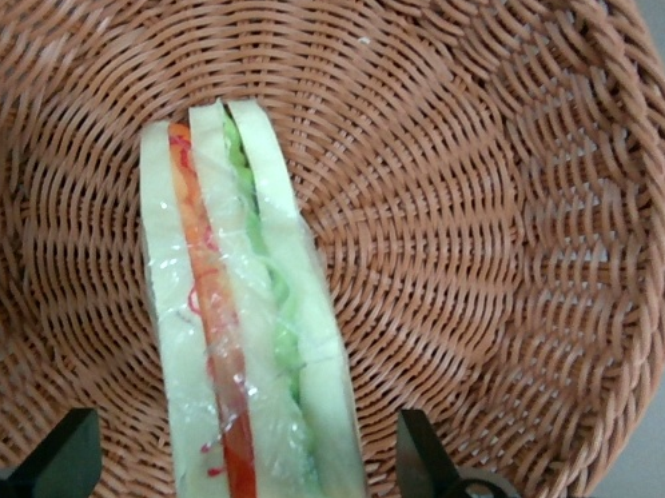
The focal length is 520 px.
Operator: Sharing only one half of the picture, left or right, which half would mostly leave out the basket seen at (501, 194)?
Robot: left
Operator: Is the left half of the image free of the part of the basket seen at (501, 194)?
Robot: yes
